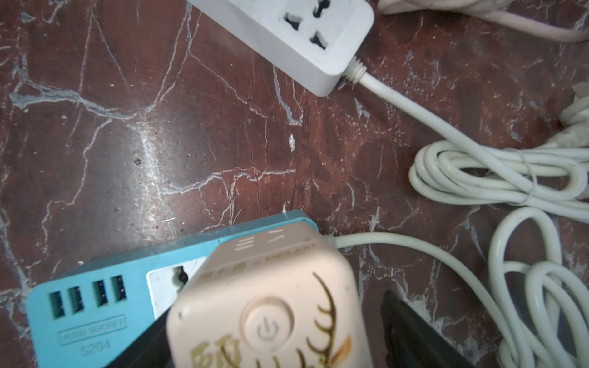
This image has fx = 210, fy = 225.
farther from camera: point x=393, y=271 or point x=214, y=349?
Point x=393, y=271.

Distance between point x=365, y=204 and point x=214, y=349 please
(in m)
0.129 m.

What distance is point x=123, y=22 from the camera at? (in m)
0.139 m.

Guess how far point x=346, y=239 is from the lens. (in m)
0.152 m.

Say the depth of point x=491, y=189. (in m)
0.142 m.

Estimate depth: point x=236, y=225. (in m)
0.143 m.

